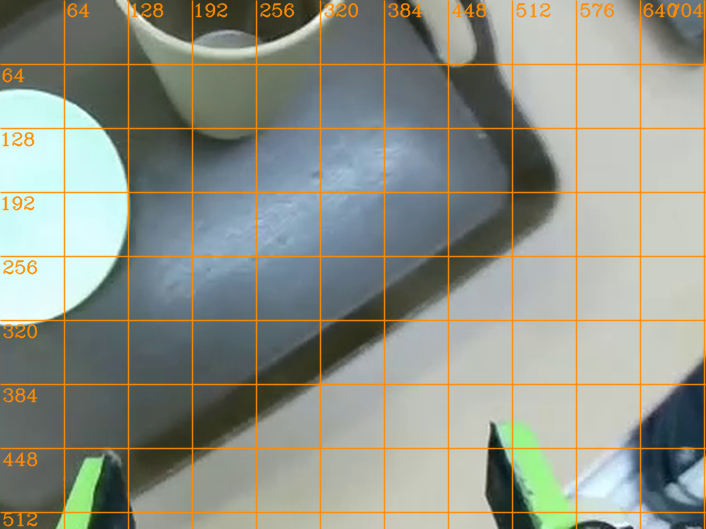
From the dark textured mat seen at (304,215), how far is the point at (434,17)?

Approximately 14.8 centimetres.

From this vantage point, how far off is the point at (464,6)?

Approximately 36.7 centimetres.

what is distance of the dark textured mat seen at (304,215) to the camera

Approximately 37.1 centimetres.

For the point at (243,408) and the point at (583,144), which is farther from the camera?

The point at (583,144).

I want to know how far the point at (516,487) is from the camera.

Approximately 13.1 centimetres.

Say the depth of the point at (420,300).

Approximately 36.0 centimetres.

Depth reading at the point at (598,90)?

Approximately 41.4 centimetres.

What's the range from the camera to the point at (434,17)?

Approximately 39.4 centimetres.

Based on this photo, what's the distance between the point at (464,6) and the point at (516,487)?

Approximately 30.7 centimetres.

